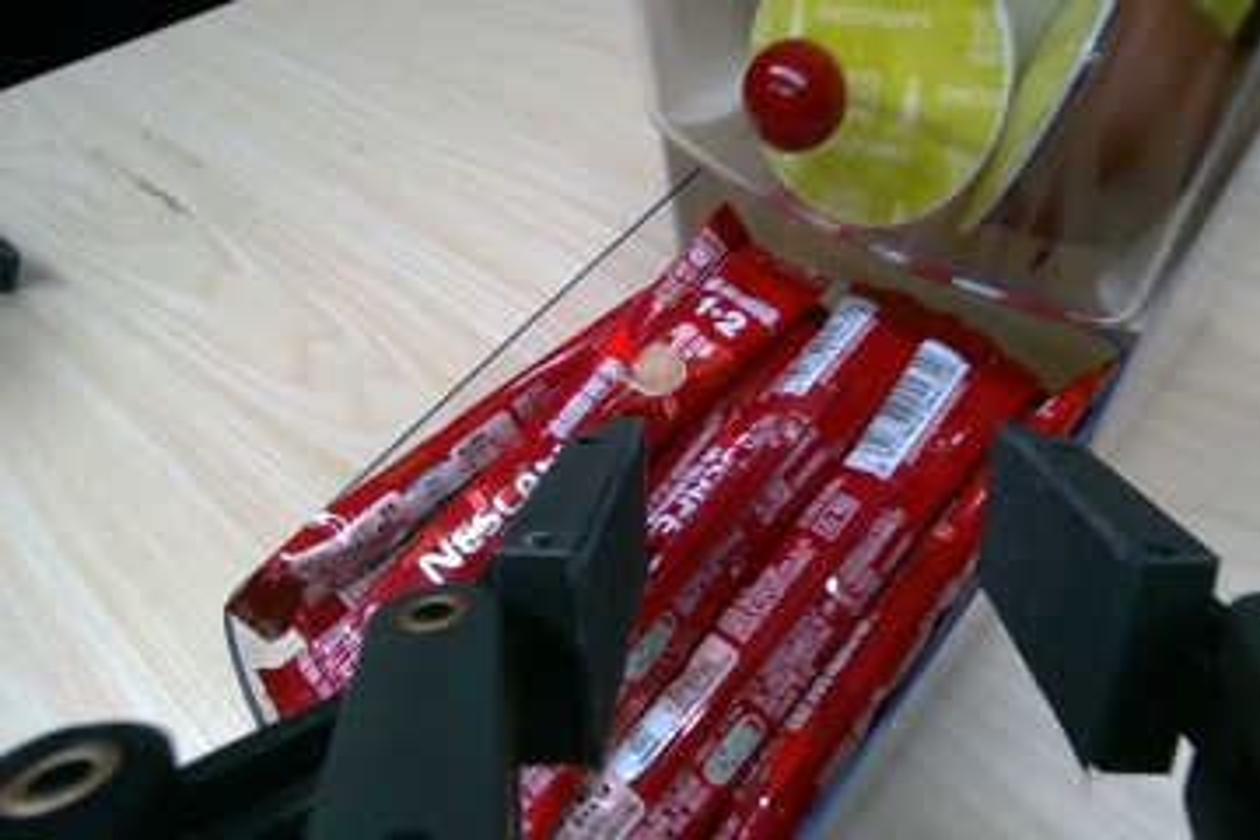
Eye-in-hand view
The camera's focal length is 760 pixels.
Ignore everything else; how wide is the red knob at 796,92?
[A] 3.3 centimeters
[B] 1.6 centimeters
[B] 1.6 centimeters
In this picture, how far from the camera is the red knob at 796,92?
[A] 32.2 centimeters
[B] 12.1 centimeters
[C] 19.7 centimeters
[B] 12.1 centimeters
